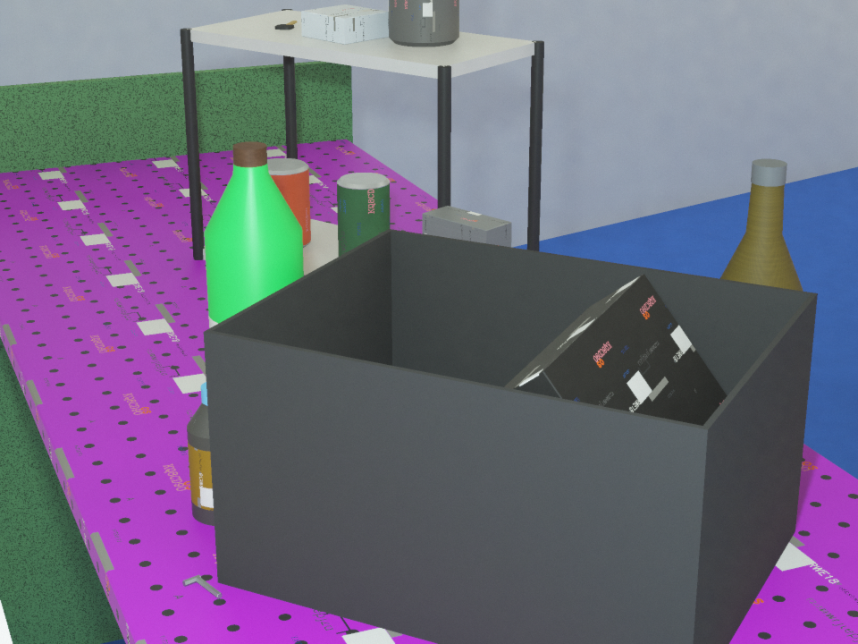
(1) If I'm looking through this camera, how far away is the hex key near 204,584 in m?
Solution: 1.24 meters
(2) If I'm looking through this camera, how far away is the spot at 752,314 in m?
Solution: 1.28 meters
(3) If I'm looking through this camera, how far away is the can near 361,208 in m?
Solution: 1.88 meters
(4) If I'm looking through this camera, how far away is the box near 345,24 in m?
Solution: 1.82 meters
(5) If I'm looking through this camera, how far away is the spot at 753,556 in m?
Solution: 1.19 meters
